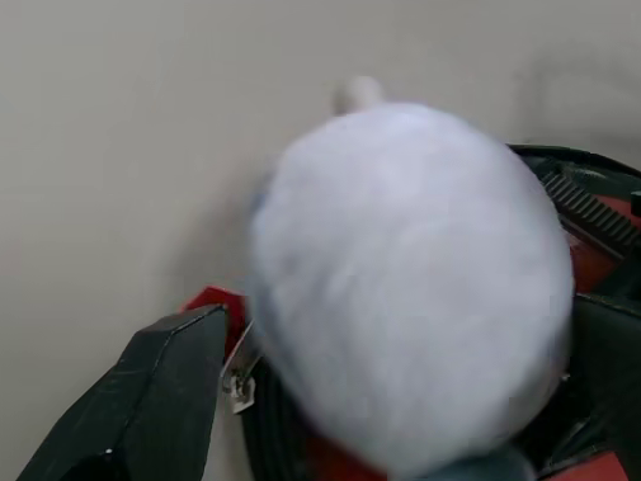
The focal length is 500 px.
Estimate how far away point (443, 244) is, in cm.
8.6
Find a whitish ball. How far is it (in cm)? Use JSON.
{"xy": [411, 284], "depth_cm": 8.4}
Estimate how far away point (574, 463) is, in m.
0.11
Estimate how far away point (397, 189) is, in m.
0.09
